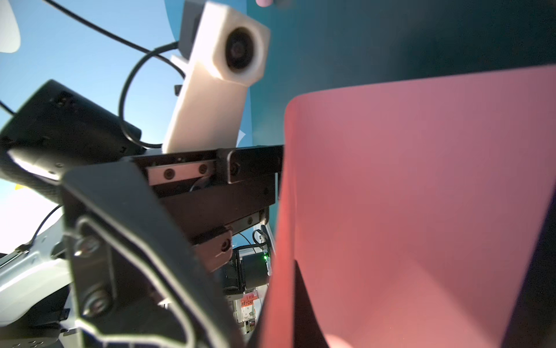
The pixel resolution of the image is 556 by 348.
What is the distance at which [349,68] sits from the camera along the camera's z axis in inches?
5.13

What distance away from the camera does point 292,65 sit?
0.229 metres

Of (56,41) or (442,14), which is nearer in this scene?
(442,14)

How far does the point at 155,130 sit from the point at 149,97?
0.088 meters

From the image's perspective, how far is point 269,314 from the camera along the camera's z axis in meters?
0.064

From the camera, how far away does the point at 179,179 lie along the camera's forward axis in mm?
109

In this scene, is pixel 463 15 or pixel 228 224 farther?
pixel 228 224

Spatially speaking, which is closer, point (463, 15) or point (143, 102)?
point (463, 15)

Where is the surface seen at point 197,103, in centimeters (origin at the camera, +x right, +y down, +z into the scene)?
(-4.6, -3.1, 10.9)

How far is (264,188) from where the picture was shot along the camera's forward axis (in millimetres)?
149

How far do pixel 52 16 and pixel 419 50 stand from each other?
2.405ft

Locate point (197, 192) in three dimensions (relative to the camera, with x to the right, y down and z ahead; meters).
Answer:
(-0.047, 0.016, 0.111)

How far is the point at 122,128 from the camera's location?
141 millimetres

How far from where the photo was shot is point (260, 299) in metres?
0.726

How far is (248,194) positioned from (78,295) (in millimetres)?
89

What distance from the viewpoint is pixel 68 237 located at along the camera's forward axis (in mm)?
61

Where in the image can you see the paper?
[406, 196]

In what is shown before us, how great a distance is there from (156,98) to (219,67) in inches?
22.28
